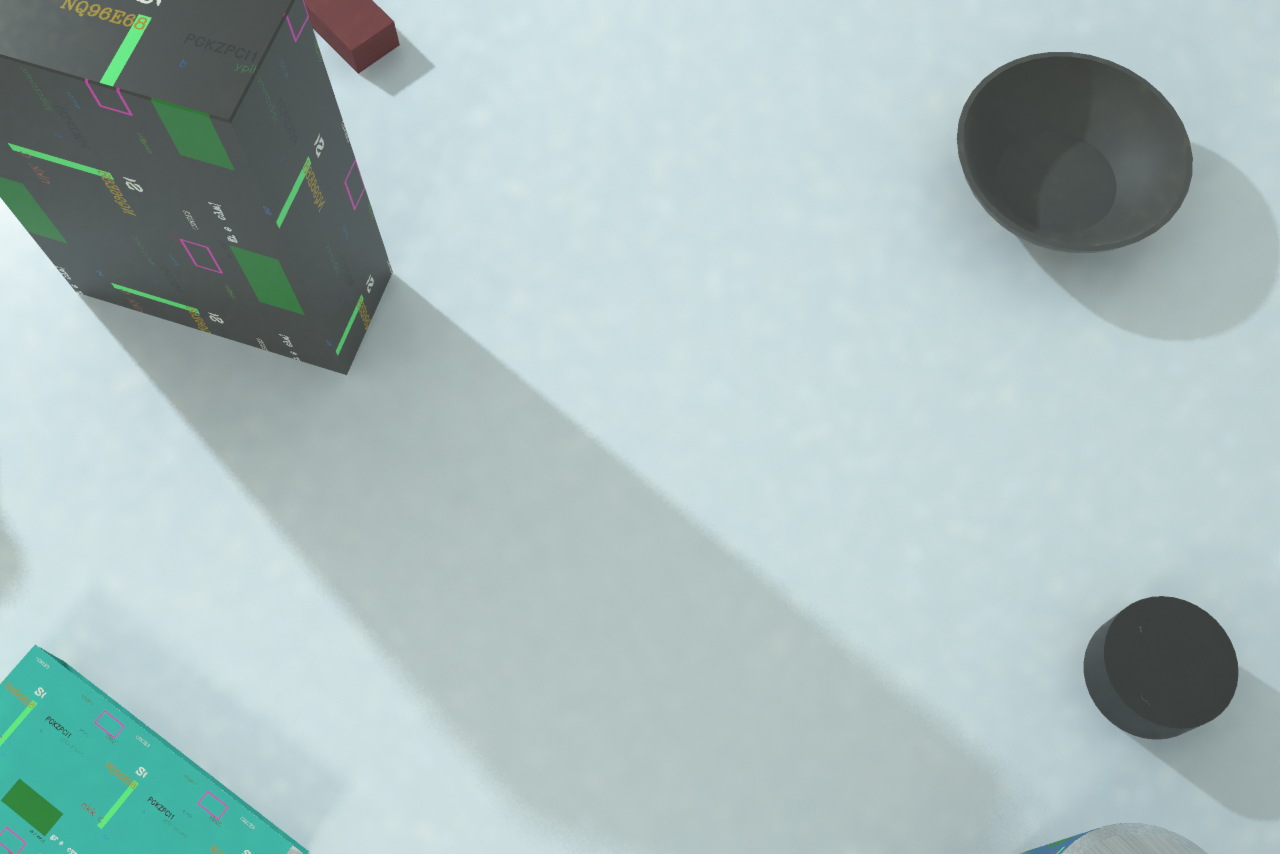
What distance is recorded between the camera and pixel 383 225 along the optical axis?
2.264ft

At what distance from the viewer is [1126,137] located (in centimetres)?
70.0

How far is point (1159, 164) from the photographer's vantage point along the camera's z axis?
0.686m

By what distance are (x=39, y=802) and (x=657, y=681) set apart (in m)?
0.260

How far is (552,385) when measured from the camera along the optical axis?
0.657 meters

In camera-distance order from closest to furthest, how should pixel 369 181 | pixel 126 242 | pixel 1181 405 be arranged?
pixel 126 242 → pixel 1181 405 → pixel 369 181

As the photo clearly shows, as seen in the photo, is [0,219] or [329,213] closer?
[329,213]

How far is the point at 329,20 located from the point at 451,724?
1.226 feet

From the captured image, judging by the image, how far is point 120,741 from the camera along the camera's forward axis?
56.0 centimetres

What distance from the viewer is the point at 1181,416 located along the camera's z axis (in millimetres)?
654

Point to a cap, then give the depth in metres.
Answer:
[1161,668], 0.579 metres

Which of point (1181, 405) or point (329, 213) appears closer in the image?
point (329, 213)

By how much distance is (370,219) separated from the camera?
0.625m

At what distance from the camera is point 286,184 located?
52.3 cm

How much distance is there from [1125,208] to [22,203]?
0.525 metres

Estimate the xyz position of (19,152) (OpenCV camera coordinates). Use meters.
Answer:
(-0.248, -0.110, 0.542)

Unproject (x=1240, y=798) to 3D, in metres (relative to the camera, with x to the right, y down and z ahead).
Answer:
(0.260, 0.161, 0.586)

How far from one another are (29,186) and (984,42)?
0.487 m
